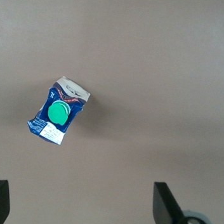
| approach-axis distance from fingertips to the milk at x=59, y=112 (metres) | 0.210 |
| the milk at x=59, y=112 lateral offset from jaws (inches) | 1.9 to the left |
